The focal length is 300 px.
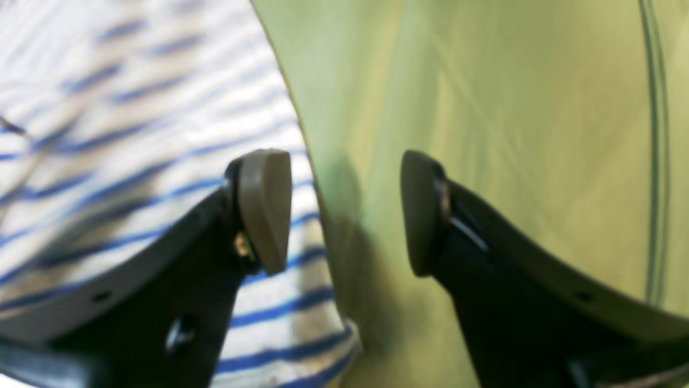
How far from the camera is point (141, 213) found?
15.4 centimetres

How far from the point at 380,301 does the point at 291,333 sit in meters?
0.044

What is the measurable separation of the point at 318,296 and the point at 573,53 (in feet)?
0.621

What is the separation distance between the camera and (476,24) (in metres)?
0.170

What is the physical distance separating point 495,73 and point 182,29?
7.34 inches

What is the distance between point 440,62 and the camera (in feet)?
0.542

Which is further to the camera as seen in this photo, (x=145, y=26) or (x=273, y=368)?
(x=145, y=26)

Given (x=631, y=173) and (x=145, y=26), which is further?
(x=145, y=26)

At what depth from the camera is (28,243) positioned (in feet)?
0.503

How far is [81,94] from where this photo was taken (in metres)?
0.172

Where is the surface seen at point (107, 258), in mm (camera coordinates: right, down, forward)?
(-121, 33, 149)

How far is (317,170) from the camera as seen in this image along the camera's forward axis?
0.154m

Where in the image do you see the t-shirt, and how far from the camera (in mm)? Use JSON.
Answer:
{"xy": [134, 134], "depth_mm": 164}

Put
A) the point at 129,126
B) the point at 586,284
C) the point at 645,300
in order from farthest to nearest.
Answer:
the point at 129,126, the point at 645,300, the point at 586,284

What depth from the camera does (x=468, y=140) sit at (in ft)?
0.505

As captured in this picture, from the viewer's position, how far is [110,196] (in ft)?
0.514

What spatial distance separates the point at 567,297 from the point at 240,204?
0.076 metres

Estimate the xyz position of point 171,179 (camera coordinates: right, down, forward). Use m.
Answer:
(-0.093, -0.008, 0.157)
